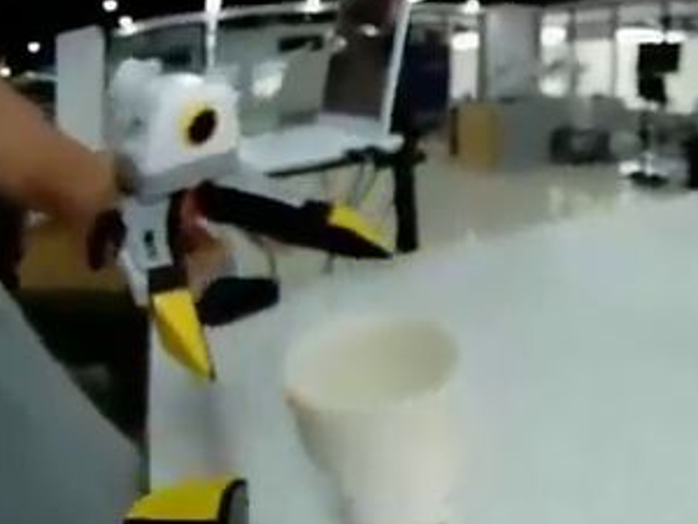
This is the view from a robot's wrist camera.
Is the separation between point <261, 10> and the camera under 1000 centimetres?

Yes

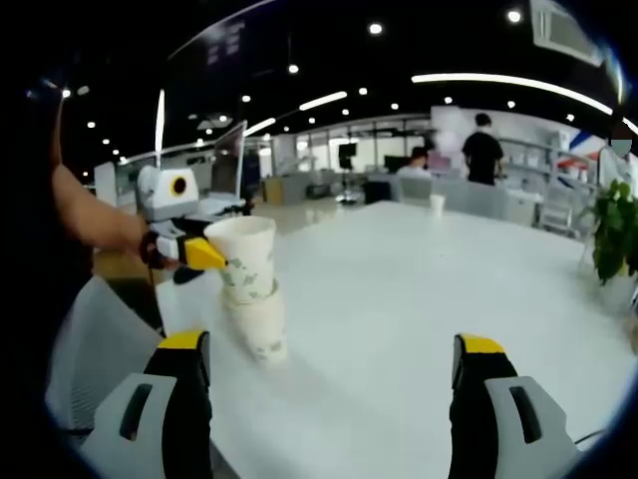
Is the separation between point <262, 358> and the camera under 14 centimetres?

No

